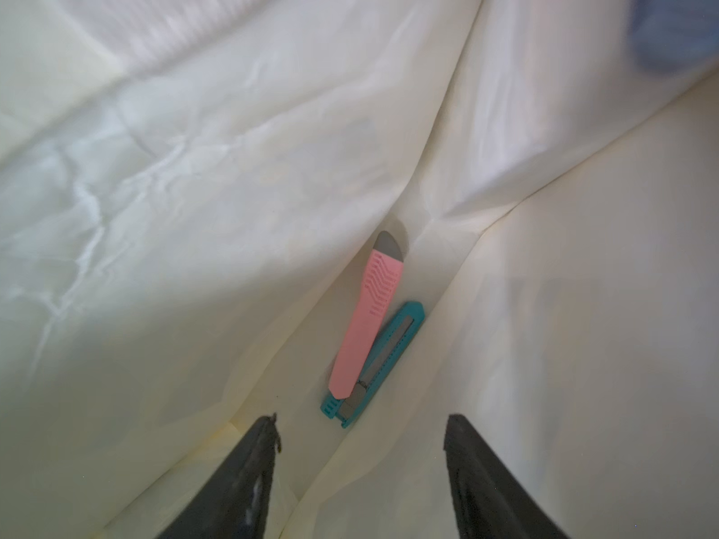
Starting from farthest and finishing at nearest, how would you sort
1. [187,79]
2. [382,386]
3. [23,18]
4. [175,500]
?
[382,386]
[175,500]
[187,79]
[23,18]

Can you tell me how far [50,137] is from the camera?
59mm

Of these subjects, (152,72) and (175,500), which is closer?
(152,72)

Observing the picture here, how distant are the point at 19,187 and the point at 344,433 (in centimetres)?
31.9

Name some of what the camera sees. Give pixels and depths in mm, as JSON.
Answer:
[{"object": "pink plastic art knife", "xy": [366, 323], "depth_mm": 318}]

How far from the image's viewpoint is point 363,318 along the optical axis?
0.32 meters

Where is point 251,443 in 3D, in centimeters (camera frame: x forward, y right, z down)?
(8.2, -2.9, 4.4)

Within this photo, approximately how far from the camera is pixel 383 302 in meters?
0.32

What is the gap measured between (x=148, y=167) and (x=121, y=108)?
0.02 m

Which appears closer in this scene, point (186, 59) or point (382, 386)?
point (186, 59)

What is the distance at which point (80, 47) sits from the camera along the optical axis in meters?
0.05

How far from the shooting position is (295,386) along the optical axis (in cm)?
32.3

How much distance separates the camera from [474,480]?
70 millimetres

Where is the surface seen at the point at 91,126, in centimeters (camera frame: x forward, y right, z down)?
(6.2, -5.7, -2.8)

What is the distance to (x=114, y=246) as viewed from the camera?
0.09m

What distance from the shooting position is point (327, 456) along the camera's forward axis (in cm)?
32.0
